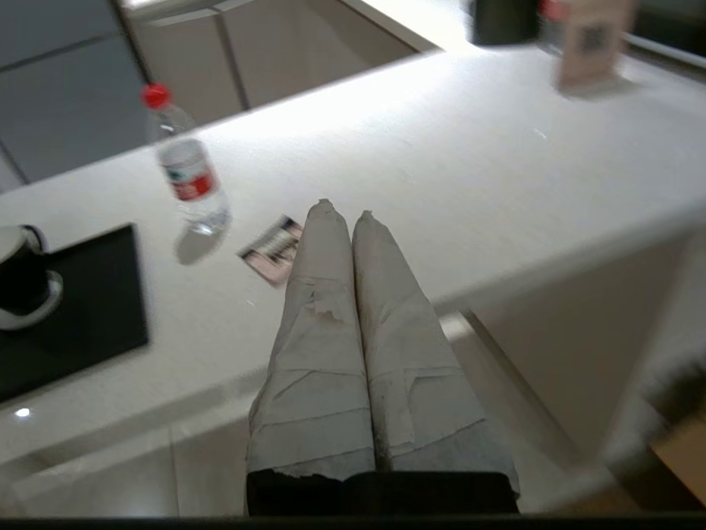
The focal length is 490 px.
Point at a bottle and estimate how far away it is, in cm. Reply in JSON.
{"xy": [202, 202], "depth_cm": 67.2}
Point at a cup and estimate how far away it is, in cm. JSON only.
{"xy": [0, 263], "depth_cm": 57.5}
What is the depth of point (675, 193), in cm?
57.8
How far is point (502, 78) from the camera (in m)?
0.855
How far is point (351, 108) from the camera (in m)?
0.883
